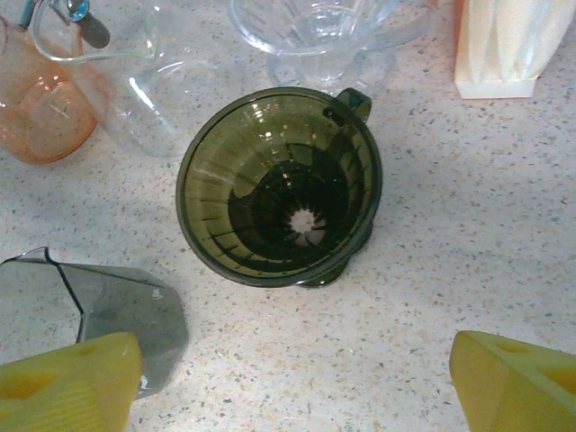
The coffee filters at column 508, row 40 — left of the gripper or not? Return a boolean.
False

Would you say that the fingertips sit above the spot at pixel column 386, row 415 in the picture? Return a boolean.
True.

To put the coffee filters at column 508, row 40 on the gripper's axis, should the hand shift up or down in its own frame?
Move the gripper up.

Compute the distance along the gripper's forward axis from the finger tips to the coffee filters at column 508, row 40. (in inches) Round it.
7 in along the approach axis.

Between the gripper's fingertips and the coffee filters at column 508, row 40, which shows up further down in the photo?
In the photo, the gripper's fingertips appear further down.

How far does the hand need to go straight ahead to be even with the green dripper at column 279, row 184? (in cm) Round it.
The green dripper at column 279, row 184: 15 cm.

